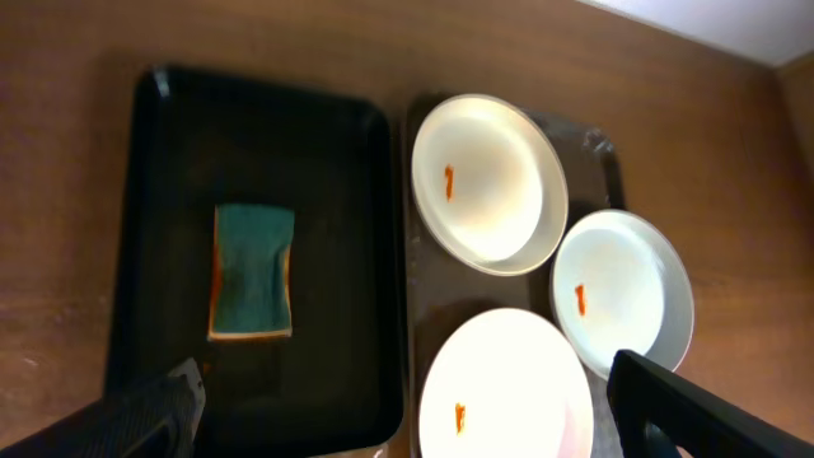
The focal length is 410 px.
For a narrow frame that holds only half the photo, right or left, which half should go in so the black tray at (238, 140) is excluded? Right
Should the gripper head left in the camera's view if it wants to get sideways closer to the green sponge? Yes
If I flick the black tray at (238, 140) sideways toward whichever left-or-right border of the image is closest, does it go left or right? Left
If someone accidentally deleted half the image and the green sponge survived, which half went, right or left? Right
